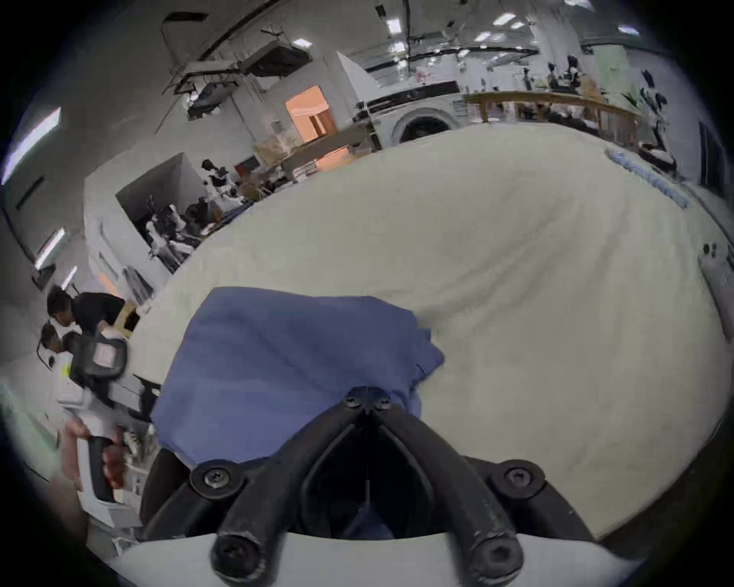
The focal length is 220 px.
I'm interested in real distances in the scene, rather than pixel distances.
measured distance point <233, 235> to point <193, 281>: 0.224 m
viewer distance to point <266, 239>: 0.439 m
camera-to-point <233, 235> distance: 0.658 m
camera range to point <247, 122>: 4.089 m
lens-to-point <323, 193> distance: 0.541 m
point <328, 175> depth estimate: 0.753 m
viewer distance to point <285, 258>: 0.325 m
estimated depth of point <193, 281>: 0.516 m
